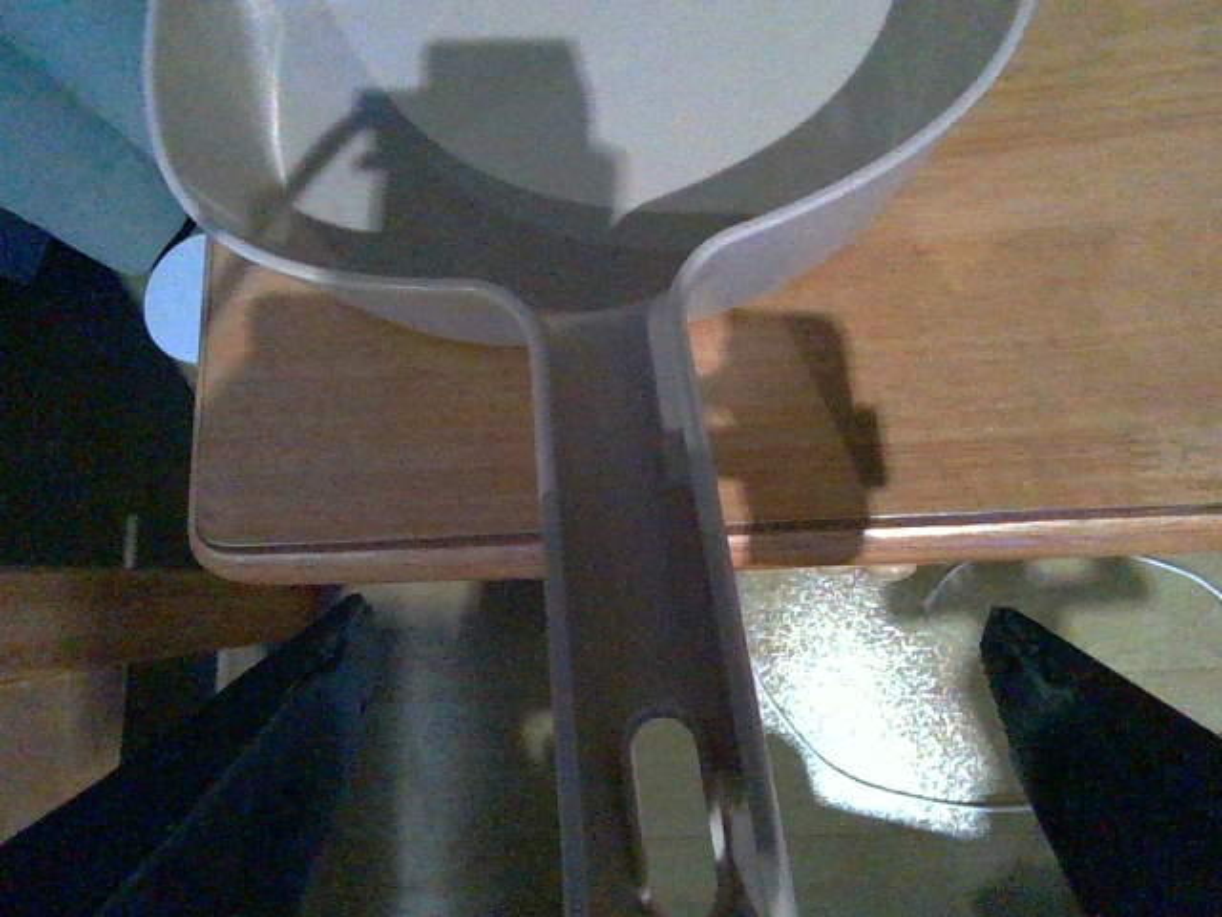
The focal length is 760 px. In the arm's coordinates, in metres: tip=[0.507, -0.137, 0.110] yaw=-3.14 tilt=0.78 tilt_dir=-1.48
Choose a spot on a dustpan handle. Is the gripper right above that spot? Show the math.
Dustpan handle: at (615, 575)
Spot straight below the gripper: (674, 635)
Offset right in the picture ≈ -0.010 m
Offset up in the picture ≈ 0.010 m
Picture right, in the arm's axes = (cos(yaw), sin(yaw)) = (cos(-3.14), sin(-3.14)) = (-1.000, -0.002)
Picture up, in the arm's axes = (-sin(yaw), cos(yaw)) = (0.002, -1.000)
Move = offset right × picture right + offset up × picture up = -0.010 × (-1.000, -0.002) + 0.010 × (0.002, -1.000) = (0.010, -0.010) m
Goal = tip + move = (0.507, -0.137) + (0.010, -0.010) = (0.517, -0.147) m
Distance to move = √(0.010² + (-0.010)²) = 0.014 m
Lined up (within 0.02 m)? 0.014 < 0.02, so yes
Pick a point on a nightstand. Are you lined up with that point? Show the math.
Nightstand: at (993, 383)
Spot straight below the gripper: (674, 635)
Offset right in the picture ≈ 0.084 m
Offset up in the picture ≈ 0.069 m
Picture right, in the arm's axes = (cos(yaw), sin(yaw)) = (cos(-3.14), sin(-3.14)) = (-1.000, -0.002)
Picture up, in the arm's axes = (-sin(yaw), cos(yaw)) = (0.002, -1.000)
Move = offset right × picture right + offset up × picture up = 0.084 × (-1.000, -0.002) + 0.069 × (0.002, -1.000) = (-0.084, -0.069) m
Goal = tip + move = (0.507, -0.137) + (-0.084, -0.069) = (0.423, -0.206) m
Distance to move = √((-0.084)² + (-0.069)²) = 0.109 m
Lined up (within 0.02 m)? 0.109 ≥ 0.02, so no
